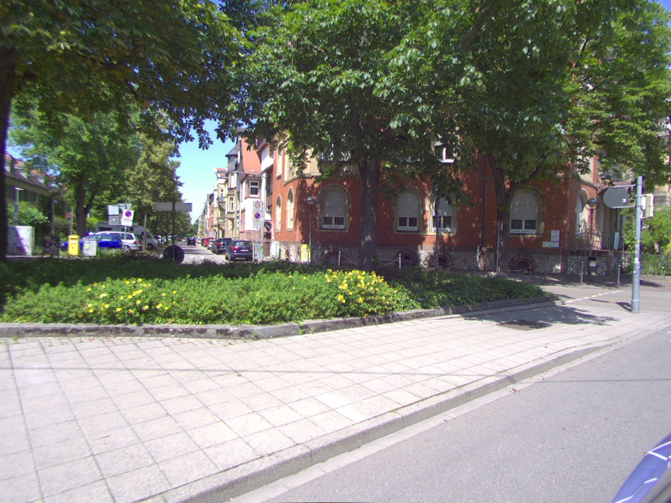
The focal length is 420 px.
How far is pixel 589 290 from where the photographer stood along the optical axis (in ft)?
51.2

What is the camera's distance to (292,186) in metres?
26.6

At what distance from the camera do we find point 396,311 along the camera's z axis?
757 cm

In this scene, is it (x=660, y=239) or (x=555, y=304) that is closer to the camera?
(x=555, y=304)

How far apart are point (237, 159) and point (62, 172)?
74.4 ft

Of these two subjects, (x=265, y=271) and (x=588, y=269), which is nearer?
(x=265, y=271)

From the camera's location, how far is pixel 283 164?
99.4 ft

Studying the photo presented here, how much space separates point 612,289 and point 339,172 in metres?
13.5

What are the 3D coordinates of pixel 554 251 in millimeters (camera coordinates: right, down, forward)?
(11911, -4, 22913)

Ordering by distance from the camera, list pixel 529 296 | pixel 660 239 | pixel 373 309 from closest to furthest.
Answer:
pixel 373 309
pixel 529 296
pixel 660 239

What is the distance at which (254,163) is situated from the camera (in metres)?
50.7

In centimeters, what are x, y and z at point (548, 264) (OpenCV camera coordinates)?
(1161, 69, 2299)

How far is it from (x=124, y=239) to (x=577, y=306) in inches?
1265

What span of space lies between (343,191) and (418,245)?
546 cm

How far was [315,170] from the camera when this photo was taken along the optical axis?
25.0 meters

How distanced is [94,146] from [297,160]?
2690 cm

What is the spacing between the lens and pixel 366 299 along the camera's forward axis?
7095 mm

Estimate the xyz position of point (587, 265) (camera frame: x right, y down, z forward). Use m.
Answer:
(13.32, 0.73, 22.26)

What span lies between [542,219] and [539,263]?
230cm

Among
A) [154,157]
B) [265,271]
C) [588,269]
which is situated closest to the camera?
[265,271]

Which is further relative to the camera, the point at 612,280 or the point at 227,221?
the point at 227,221

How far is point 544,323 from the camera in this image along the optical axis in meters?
8.62

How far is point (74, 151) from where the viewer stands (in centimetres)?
3550
